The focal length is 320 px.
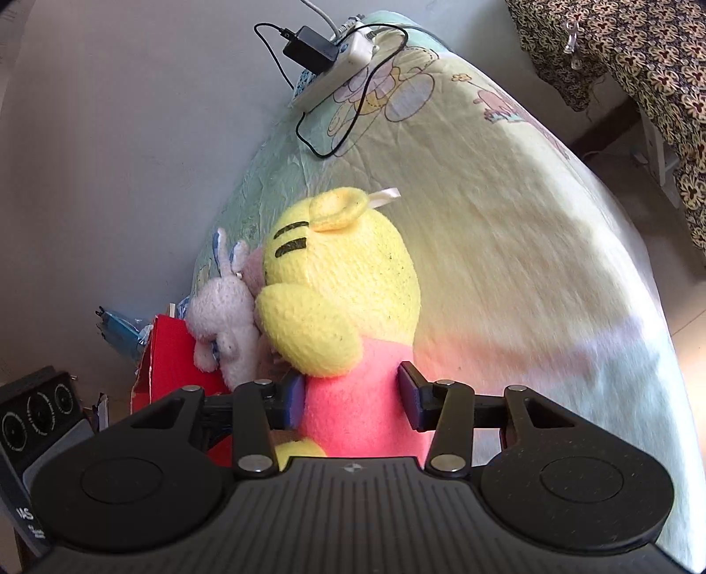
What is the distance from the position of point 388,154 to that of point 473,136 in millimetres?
91

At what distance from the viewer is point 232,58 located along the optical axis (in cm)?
46.2

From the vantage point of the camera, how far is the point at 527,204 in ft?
0.554

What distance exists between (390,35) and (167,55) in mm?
402

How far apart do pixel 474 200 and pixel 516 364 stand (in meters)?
0.107

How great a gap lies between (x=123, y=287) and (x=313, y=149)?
877 mm

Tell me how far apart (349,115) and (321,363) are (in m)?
0.346

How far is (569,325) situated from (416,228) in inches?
5.19

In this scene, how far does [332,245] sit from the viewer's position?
134 millimetres

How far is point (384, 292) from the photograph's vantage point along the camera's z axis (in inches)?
5.31

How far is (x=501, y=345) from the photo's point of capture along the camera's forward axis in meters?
0.163

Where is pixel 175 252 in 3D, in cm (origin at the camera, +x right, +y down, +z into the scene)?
(-50.4, -9.6, 82.8)

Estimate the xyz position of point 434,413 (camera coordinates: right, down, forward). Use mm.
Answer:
(25, 39, 94)

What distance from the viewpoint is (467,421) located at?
72mm

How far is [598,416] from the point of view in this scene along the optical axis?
0.365 feet

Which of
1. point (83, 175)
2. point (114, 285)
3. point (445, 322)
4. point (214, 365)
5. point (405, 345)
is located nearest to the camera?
point (405, 345)

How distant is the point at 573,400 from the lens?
123 mm

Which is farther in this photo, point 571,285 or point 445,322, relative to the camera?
point 445,322

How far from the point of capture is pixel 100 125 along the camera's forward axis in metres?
0.472

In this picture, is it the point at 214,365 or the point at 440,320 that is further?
the point at 214,365

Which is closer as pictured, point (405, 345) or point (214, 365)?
point (405, 345)

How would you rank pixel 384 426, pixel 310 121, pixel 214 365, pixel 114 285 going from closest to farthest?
pixel 384 426, pixel 214 365, pixel 310 121, pixel 114 285

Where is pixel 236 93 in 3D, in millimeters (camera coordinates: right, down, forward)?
(-226, -369, 526)
